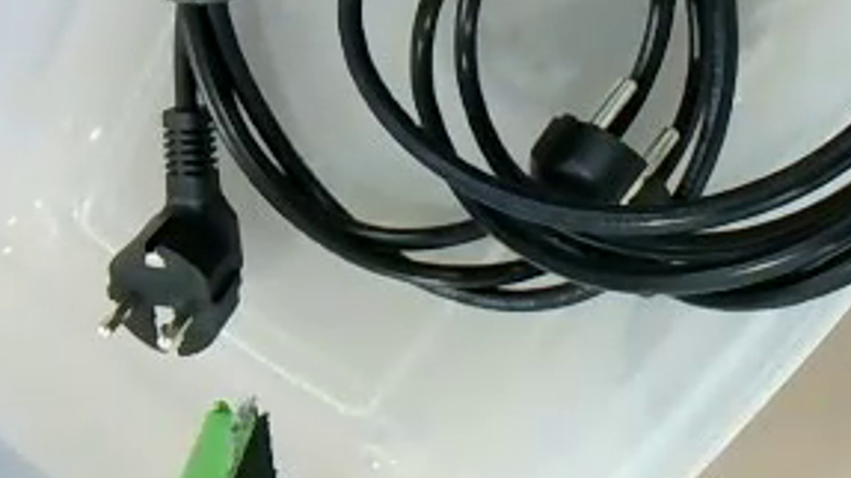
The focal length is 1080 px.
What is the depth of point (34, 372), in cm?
31.2
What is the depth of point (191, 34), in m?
0.272
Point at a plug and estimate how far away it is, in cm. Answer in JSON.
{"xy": [176, 274], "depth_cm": 27.7}
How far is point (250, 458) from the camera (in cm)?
12.7
